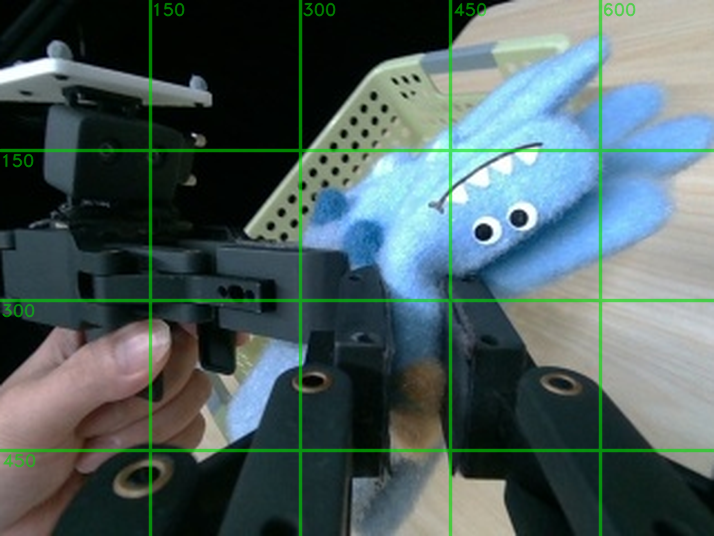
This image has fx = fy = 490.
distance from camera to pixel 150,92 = 183 mm.
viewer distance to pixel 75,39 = 780 mm.
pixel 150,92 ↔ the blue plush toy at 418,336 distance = 150 mm.
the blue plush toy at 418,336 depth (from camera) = 92 mm.
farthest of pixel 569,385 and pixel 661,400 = Pixel 661,400.
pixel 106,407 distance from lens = 172 mm.
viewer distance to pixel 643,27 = 362 mm.
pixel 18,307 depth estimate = 160 mm.
